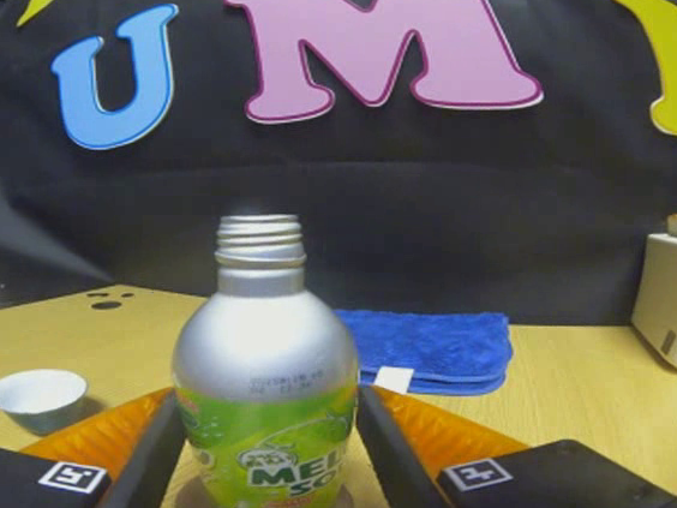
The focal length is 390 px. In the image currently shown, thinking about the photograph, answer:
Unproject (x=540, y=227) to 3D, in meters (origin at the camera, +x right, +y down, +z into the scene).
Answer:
(0.257, -0.036, 0.436)

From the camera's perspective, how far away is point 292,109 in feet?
1.522

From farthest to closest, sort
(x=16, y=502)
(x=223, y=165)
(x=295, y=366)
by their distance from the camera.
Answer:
(x=223, y=165), (x=295, y=366), (x=16, y=502)

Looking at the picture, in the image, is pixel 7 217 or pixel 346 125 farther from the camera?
pixel 7 217

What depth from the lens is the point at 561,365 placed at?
352 millimetres

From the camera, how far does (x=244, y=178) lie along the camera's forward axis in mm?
510

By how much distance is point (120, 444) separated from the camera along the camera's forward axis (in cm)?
9.1

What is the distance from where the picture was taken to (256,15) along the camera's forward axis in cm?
43.0

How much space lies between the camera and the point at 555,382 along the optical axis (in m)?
0.320

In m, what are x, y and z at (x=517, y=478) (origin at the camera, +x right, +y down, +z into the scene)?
(0.047, 0.061, 0.072)

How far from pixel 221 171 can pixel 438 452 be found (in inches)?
19.69

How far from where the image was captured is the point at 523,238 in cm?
44.6

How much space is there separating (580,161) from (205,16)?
562mm

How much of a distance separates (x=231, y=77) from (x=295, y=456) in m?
0.519

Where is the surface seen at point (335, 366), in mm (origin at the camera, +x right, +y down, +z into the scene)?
(0, 41, 120)

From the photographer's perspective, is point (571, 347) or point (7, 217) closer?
point (571, 347)

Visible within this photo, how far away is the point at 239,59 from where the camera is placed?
45.7 centimetres

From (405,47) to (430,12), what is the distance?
0.239 ft

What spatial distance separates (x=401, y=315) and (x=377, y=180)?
0.651 feet

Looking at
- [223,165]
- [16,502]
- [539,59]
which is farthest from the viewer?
[223,165]

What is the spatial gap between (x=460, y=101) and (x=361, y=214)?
20.5 cm

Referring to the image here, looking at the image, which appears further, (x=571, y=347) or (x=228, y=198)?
(x=228, y=198)

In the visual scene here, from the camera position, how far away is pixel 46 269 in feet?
1.999
